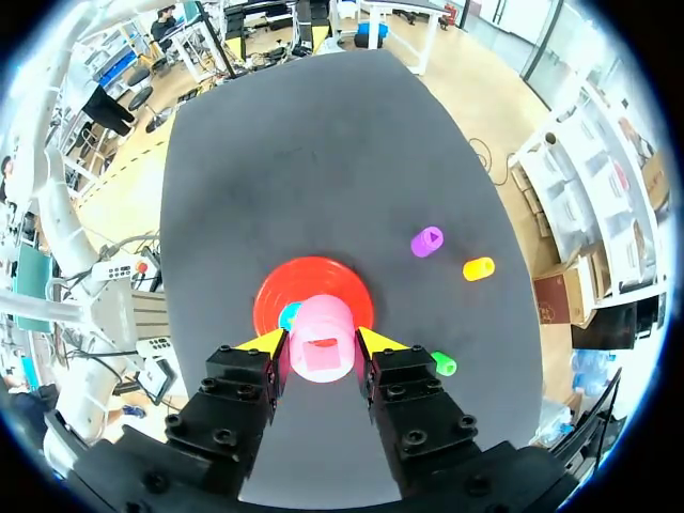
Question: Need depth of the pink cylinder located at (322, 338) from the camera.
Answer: 11.6 centimeters.

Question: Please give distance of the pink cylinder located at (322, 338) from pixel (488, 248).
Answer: 35.1 centimeters.

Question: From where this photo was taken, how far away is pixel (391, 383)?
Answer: 8.2 centimeters.

